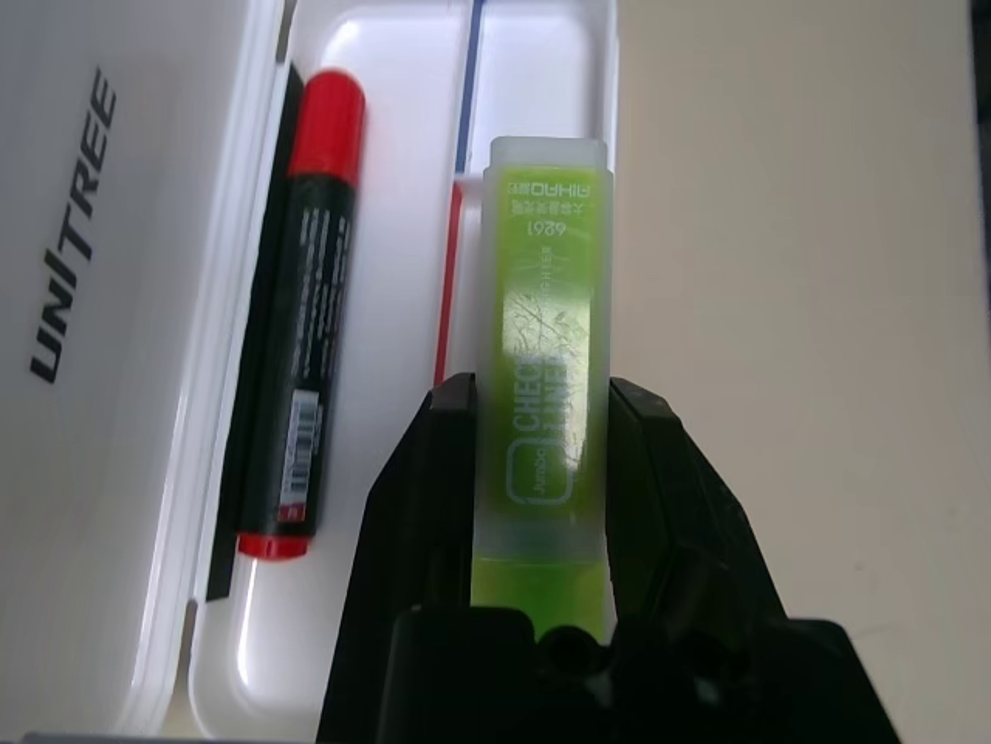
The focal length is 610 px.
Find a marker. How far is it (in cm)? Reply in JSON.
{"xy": [284, 479], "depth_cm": 13.7}
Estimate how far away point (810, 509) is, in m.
0.135
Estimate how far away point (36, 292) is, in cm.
9.2
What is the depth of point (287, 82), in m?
0.159
